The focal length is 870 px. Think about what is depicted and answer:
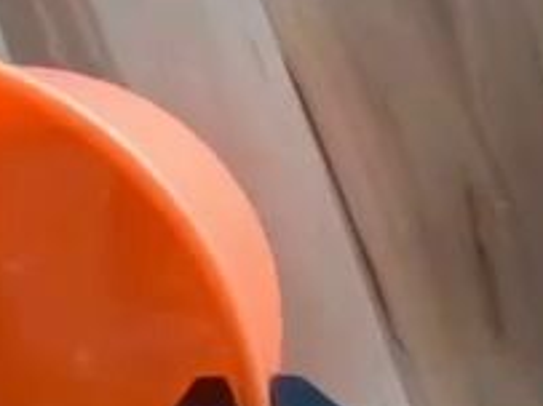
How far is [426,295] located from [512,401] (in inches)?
0.93

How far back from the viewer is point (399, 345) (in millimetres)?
152

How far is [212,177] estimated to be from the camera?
141mm

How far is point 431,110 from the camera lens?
0.15 m

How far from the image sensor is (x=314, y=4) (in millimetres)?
147

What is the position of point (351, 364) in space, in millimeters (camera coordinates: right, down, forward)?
(14, 28, 153)

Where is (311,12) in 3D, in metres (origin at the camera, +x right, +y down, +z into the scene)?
(0.006, -0.031, 0.148)

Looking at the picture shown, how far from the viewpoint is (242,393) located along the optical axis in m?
0.09

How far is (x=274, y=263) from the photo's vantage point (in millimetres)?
151

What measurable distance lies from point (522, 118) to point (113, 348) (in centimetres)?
7.6

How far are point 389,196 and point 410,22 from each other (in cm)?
2.8

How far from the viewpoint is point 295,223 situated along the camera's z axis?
151 mm

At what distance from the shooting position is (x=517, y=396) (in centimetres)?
15.1

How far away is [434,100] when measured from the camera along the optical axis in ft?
0.48

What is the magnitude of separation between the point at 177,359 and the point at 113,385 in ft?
0.04

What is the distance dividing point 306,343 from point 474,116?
4.7cm

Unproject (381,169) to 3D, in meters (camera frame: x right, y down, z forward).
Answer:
(0.018, -0.005, 0.149)

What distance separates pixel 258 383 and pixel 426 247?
0.06 metres
